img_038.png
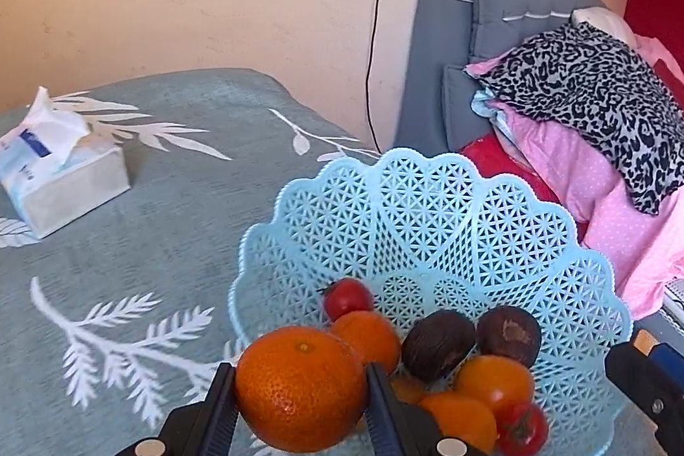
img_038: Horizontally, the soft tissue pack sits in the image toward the left.
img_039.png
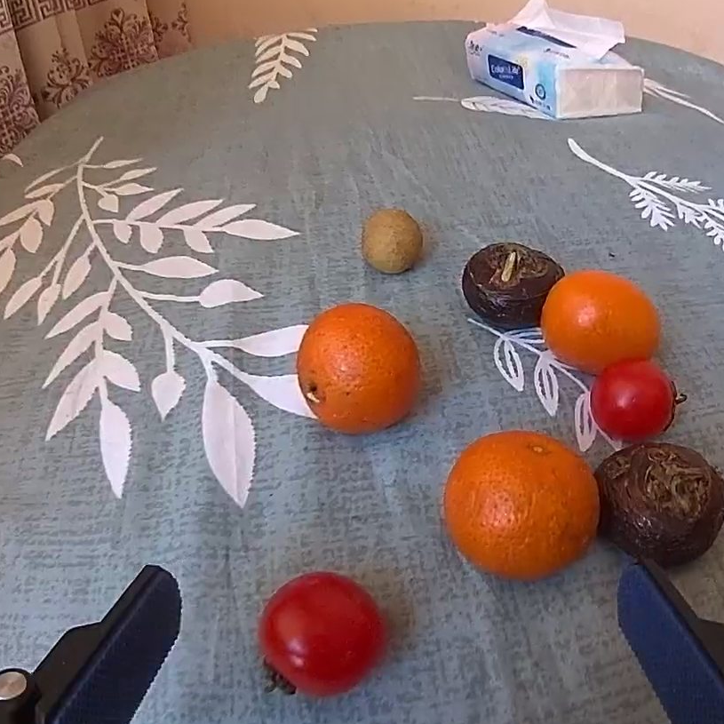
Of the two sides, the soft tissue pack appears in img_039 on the right.
